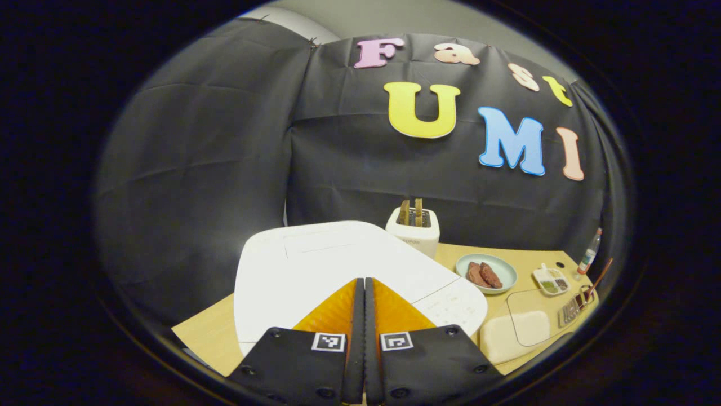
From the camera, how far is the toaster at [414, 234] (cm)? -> It's 42.8 centimeters away.
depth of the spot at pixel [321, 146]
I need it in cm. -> It's roughly 88.3 centimeters from the lens.
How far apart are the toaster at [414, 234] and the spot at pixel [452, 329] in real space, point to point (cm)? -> approx 37.5 centimeters
